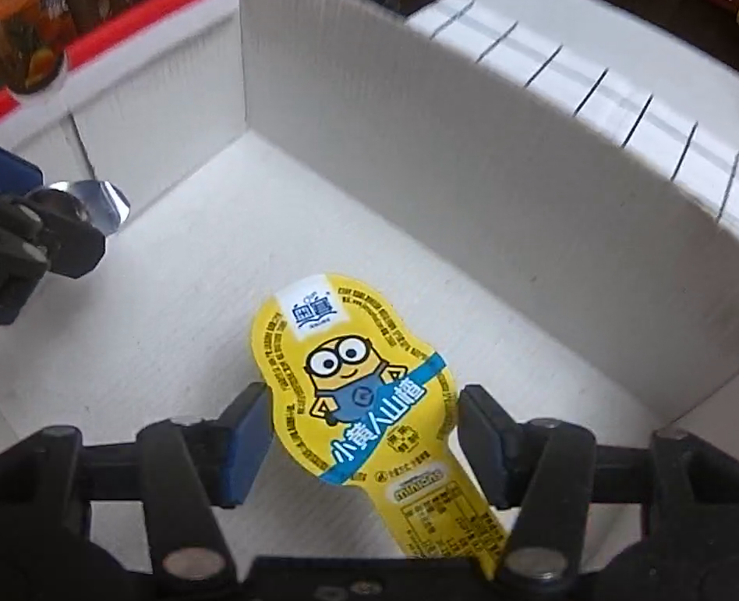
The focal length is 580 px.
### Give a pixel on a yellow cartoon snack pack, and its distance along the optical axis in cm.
(352, 378), 15.7 cm

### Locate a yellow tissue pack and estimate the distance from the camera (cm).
not in the image

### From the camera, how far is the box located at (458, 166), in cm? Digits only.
23.3

